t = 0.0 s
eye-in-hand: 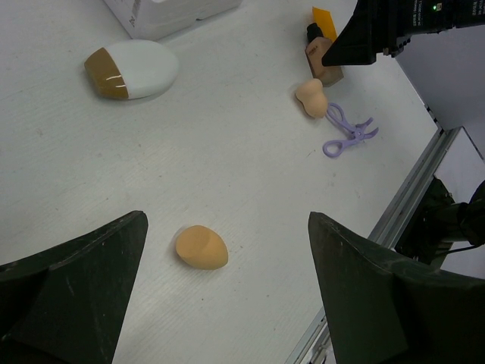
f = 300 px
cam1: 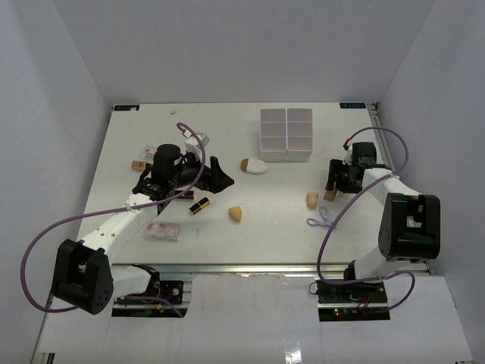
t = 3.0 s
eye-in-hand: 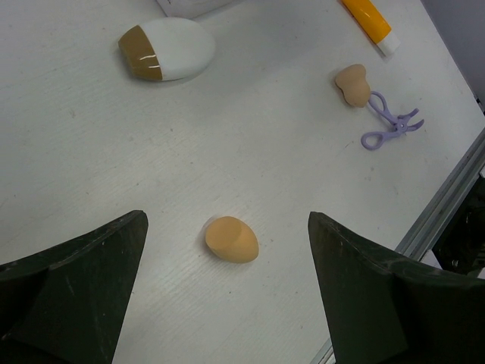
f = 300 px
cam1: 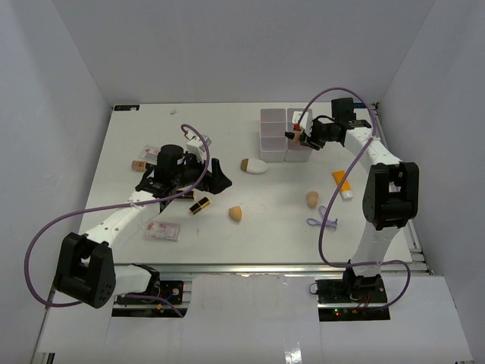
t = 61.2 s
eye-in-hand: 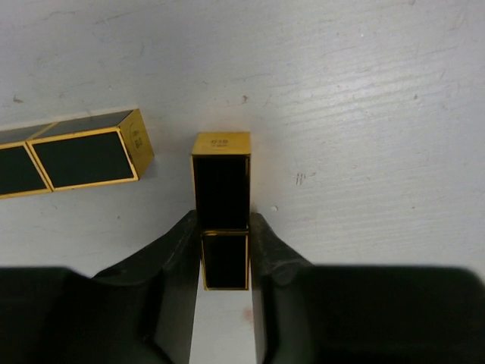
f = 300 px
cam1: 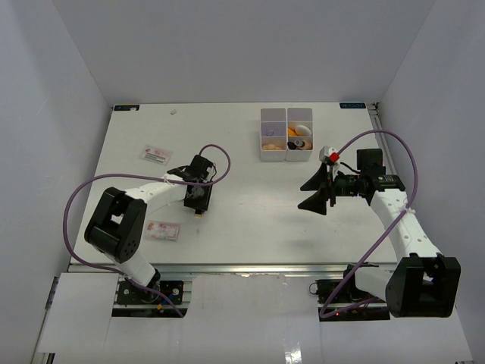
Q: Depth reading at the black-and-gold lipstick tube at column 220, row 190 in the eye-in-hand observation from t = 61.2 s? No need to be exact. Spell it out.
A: twelve centimetres
